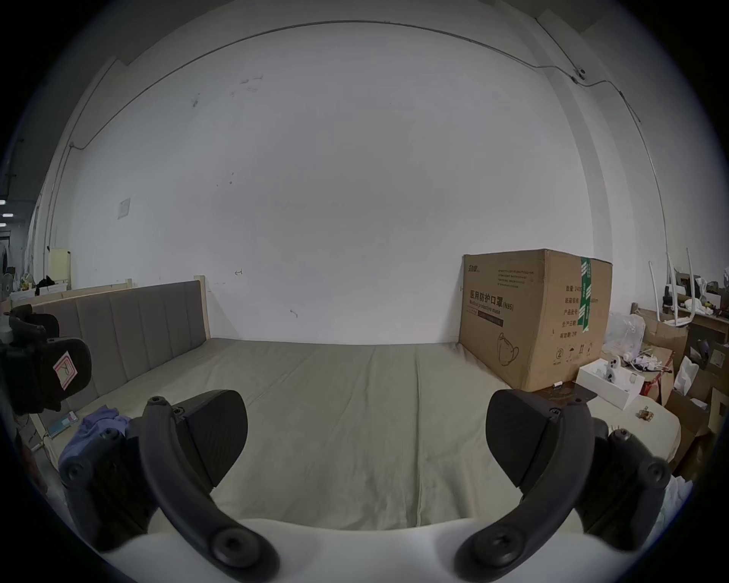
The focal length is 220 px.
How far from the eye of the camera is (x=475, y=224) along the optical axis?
3.496ft

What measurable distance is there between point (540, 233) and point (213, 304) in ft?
6.857

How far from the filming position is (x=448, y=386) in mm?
674

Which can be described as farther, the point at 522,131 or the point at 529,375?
the point at 522,131

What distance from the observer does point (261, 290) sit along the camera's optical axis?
43.03 inches

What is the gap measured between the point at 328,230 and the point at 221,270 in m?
0.669

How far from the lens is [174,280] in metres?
1.056

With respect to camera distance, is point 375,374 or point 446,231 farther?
point 446,231

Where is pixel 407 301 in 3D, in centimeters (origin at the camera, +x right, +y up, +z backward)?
(22.4, -5.2, -111.5)

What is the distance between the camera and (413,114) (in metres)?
0.981

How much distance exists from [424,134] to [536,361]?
124.7cm

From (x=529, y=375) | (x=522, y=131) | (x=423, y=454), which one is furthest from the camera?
(x=522, y=131)

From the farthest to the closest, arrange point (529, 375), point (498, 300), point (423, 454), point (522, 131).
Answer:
point (522, 131) > point (498, 300) > point (529, 375) > point (423, 454)

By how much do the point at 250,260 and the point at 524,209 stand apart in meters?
1.658

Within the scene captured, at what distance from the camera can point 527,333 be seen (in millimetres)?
588

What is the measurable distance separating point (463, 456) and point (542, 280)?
550 millimetres

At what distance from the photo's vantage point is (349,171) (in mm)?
1029

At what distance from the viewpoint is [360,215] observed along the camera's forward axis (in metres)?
1.060

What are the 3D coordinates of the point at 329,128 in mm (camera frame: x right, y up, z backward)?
(-201, 934, -992)

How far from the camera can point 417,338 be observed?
3.728ft

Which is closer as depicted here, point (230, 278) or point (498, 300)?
point (498, 300)

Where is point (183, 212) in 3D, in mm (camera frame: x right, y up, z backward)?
(-1171, 513, -1010)

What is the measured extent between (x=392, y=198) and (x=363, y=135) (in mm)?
418
